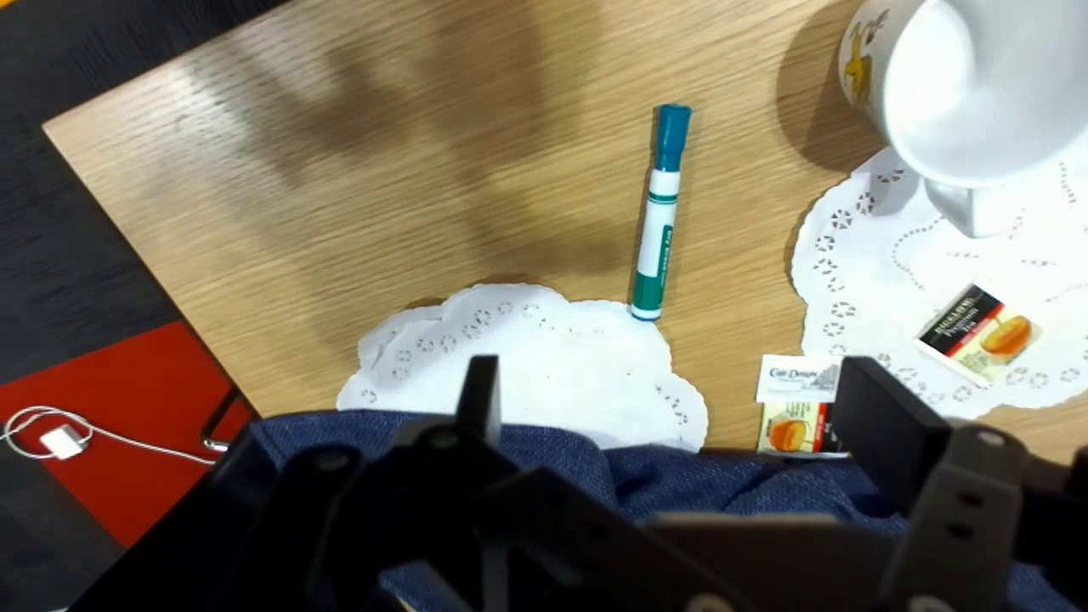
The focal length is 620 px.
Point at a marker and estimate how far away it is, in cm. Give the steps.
Position in the image: (657, 222)
Opposite edges: (644, 319), (676, 105)
Apparent size = sqrt((676 - 644)**2 + (319 - 105)**2) = 216 px
True size ~ 12.9 cm
Depth = focal length * true size / apparent size = 620 * 12.9 / 216 = 37.0 cm
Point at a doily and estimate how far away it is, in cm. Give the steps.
Position in the image: (552, 357)
Opposite edges: (365, 336), (692, 385)
Apparent size = sqrt((692 - 365)**2 + (385 - 336)**2) = 331 px
True size ~ 22.8 cm
Depth = focal length * true size / apparent size = 620 * 22.8 / 331 = 42.7 cm
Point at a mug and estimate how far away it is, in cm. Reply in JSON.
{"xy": [977, 85], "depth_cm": 28.4}
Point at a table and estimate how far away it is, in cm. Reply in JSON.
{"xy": [297, 256], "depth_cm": 40.1}
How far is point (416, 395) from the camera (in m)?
0.45
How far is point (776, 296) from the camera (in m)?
0.40
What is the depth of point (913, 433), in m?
0.13
